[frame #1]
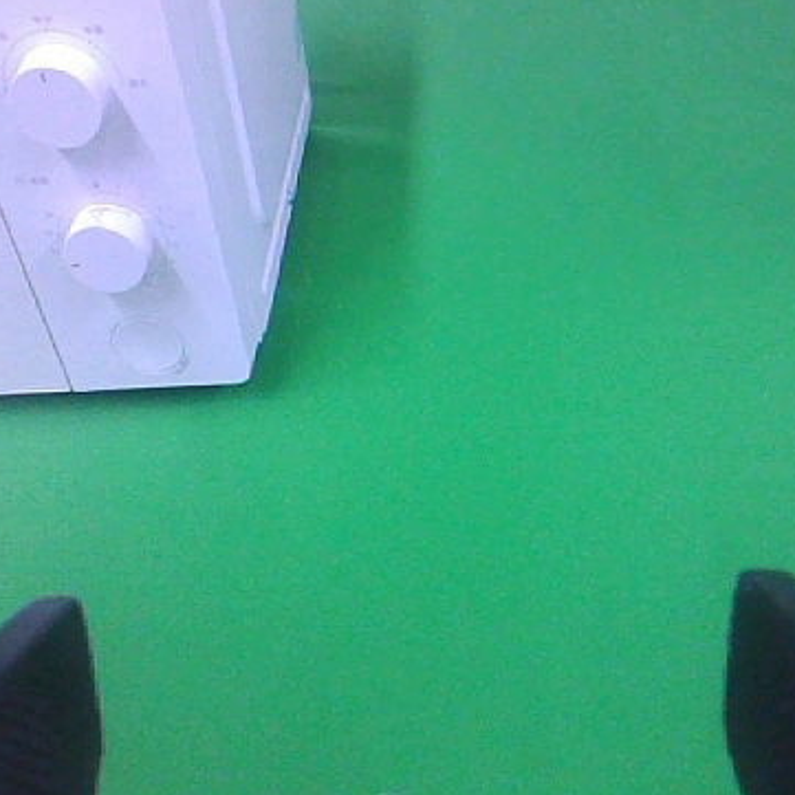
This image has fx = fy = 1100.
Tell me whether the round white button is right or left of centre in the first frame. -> left
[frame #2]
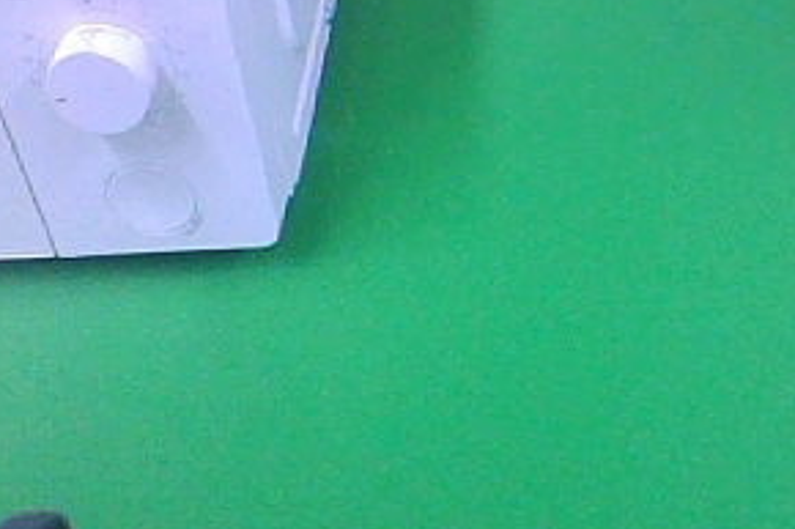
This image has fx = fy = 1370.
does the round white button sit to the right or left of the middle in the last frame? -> left
